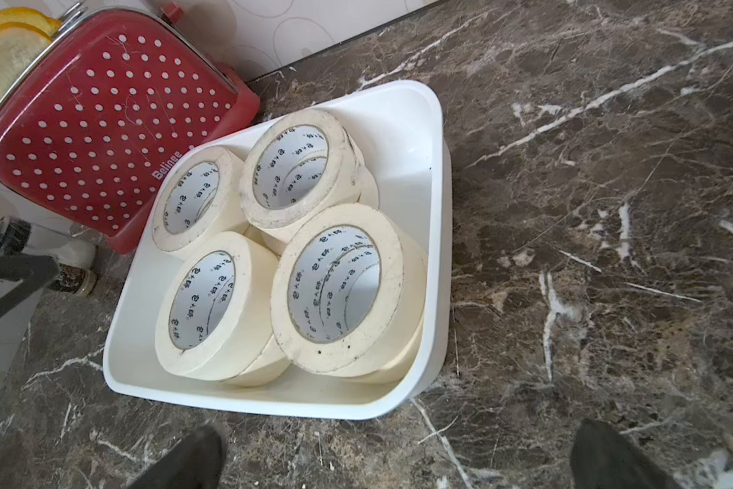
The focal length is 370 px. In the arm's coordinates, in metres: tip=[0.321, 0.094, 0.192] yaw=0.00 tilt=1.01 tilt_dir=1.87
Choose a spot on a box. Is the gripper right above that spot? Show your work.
Box: pixel (276, 406)
Going straight down, the gripper lands at: (520, 439)
Gap right in the image ~ -0.145 m
Gap up in the image ~ 0.017 m
Image right, in the arm's axes = (cos(yaw), sin(yaw)) = (cos(0.00), sin(0.00)) = (1.000, 0.000)
Image up, in the arm's axes = (-sin(yaw), cos(yaw)) = (0.000, 1.000)
Move = gap right * image right + gap up * image up = -0.145 * (1.000, 0.000) + 0.017 * (0.000, 1.000) = (-0.145, 0.017) m
Target = tip + move = (0.321, 0.094) + (-0.145, 0.017) = (0.176, 0.111) m
Distance to move = sqrt((-0.145)**2 + 0.017**2) = 0.146 m
Lined up (within 0.02 m)? 0.146 >= 0.02, so no
